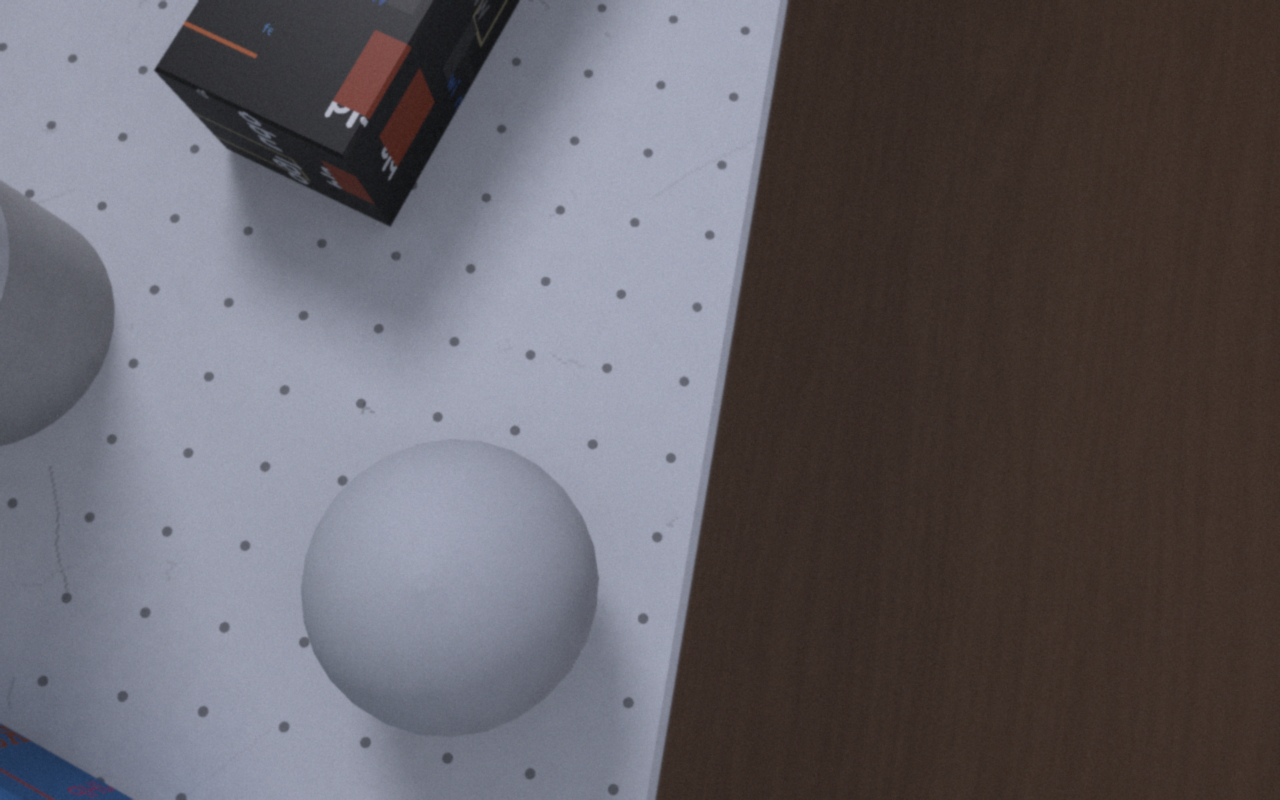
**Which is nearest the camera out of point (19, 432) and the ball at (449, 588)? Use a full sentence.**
From the camera's viewpoint, the closer of point (19, 432) and the ball at (449, 588) is the ball at (449, 588).

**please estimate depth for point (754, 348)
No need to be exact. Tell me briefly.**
The distance between the lens and point (754, 348) is 115 cm.

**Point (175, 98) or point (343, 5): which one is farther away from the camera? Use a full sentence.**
Of point (175, 98) and point (343, 5), the camera is farther from point (175, 98).

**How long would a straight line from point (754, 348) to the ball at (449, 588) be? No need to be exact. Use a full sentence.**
The segment joining point (754, 348) and the ball at (449, 588) has a length of 100 cm.

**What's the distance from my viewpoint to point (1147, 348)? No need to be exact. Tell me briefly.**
The camera is separated from point (1147, 348) by 115 cm.

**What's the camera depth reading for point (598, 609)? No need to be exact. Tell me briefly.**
Looking through the camera, point (598, 609) is about 22 cm away.

